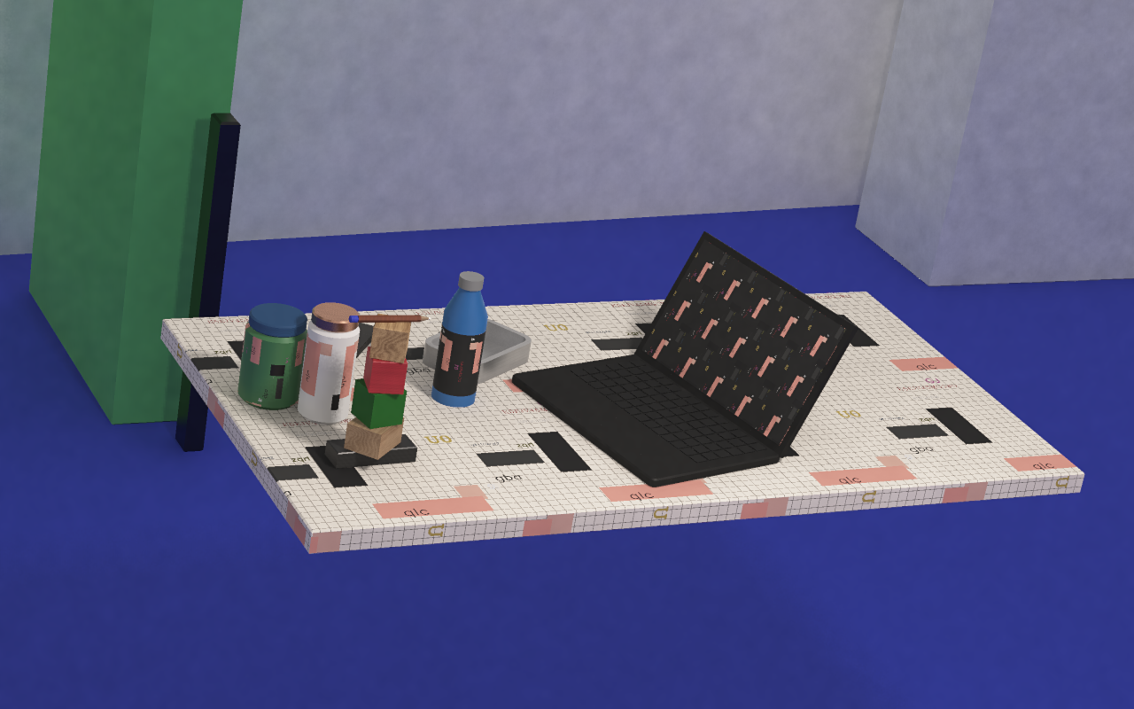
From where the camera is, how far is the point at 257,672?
14.559 feet

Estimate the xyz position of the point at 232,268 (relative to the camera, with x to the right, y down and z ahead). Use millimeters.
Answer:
(-707, -181, 5877)

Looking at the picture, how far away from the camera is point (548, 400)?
345.3 centimetres

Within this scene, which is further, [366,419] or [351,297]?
[351,297]

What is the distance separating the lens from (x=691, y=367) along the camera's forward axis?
3549 mm

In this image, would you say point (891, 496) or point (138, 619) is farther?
point (138, 619)

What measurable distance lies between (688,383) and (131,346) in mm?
1805

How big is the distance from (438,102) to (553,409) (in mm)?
2754

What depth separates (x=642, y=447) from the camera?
132.72 inches

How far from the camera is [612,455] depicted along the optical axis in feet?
11.006

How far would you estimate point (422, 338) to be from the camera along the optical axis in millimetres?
3591

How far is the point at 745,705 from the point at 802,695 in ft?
0.375

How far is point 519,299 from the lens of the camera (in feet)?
19.592

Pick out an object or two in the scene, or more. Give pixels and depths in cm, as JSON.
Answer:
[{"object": "pencil", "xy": [388, 318], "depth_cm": 317.8}]

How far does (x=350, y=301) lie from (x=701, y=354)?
236.1 cm

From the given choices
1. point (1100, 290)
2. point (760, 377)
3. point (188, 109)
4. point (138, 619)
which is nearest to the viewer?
point (760, 377)

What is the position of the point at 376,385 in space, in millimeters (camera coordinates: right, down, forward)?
(-219, 36, 3190)

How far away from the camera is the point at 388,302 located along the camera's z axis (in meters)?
5.845
